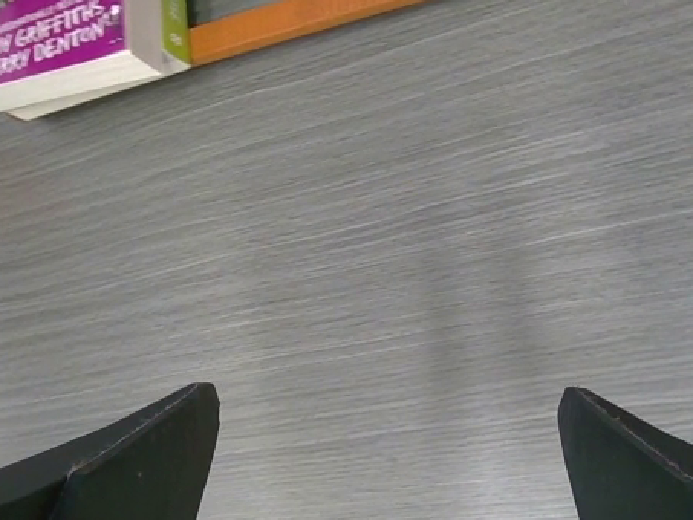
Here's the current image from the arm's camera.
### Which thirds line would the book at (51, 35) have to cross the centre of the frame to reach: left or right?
right

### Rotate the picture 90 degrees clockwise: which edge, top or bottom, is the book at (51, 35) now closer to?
top

